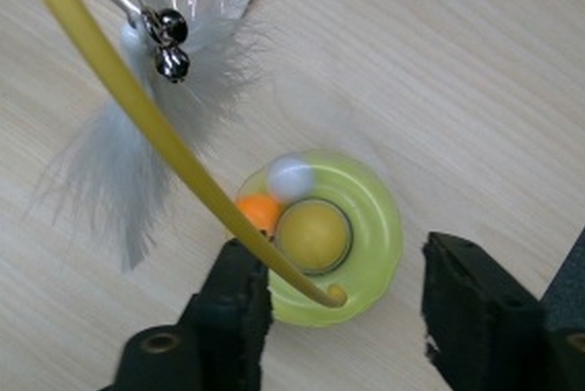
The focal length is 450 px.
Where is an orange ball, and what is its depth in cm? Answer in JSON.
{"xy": [257, 205], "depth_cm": 21.8}
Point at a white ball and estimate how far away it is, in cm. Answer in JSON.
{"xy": [288, 183], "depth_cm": 21.6}
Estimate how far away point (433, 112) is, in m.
0.280
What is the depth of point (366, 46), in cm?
27.8
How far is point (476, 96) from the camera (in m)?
0.282
